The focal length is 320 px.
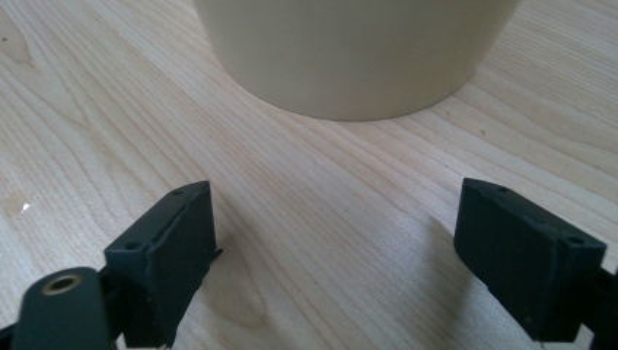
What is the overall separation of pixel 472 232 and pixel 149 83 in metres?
0.135

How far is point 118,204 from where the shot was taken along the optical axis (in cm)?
10.9

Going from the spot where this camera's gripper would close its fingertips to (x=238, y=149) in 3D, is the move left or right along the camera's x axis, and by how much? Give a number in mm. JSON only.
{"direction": "left", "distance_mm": 35}

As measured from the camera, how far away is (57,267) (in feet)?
0.322

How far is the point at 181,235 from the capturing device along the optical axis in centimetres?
6.8

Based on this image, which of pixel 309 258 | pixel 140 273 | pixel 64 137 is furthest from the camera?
pixel 64 137

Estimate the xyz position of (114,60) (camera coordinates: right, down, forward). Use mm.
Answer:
(-88, -52, 143)

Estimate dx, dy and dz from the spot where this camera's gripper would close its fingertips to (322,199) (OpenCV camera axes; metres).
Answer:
(-0.004, 0.002, -0.002)

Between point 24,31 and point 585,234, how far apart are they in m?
0.226

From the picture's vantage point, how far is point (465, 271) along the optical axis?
0.321 ft

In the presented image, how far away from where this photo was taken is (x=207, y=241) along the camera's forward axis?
0.086 meters

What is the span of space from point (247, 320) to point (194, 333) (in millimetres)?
15

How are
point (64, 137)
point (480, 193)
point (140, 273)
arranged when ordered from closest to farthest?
point (140, 273), point (480, 193), point (64, 137)

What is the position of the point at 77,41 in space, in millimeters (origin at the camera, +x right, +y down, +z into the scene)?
(-110, -63, 150)

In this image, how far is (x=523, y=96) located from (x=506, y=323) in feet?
0.303

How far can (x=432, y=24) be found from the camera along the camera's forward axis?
0.090 meters

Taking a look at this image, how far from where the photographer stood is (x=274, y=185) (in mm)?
112

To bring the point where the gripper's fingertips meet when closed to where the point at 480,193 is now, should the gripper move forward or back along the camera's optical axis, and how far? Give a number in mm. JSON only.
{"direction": "back", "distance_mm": 35}

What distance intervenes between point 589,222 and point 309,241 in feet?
0.309

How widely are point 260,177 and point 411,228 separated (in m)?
0.055

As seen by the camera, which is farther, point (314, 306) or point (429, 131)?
point (429, 131)

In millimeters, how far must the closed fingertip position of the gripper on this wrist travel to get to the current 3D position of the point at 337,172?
8

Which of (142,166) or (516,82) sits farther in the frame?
(516,82)

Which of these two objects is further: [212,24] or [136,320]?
[212,24]

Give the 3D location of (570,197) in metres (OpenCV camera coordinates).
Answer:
(0.092, 0.008, 0.110)

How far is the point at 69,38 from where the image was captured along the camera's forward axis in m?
0.150

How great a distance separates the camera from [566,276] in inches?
2.26
